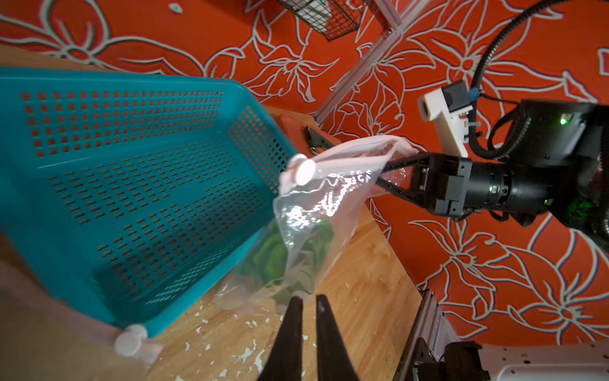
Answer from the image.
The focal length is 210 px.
I need to know if point (153, 327) is closer than 10 inches to the camera. Answer yes or no. Answer: Yes.
I need to know if point (487, 330) is closer than 10 inches to the camera. Answer yes or no. Answer: No.
I need to know if point (80, 242) is closer than 4.2 inches to the camera. Answer yes or no. Answer: No.
I need to know if point (448, 120) is closer than 20 inches to the camera. Answer yes or no. Answer: Yes.
